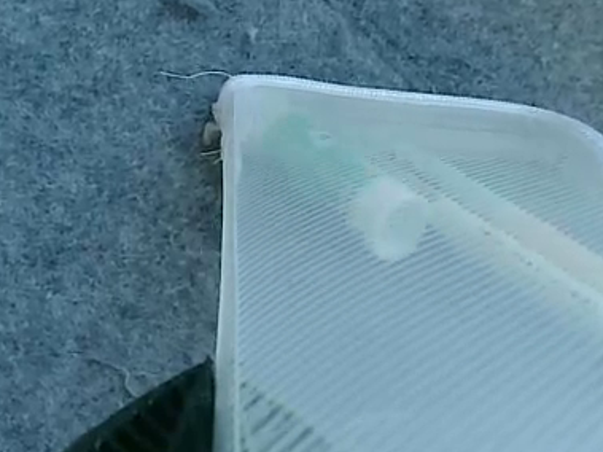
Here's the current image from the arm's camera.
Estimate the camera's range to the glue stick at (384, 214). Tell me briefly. It's roughly 236 mm from the lens.
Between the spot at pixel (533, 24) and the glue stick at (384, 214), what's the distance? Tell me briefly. Roughly 99 mm in a straight line.
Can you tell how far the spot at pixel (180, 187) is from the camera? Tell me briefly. Approximately 259 mm.
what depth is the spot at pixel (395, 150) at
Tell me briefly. I'd say 256 mm.
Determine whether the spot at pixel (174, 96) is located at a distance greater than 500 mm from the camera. no
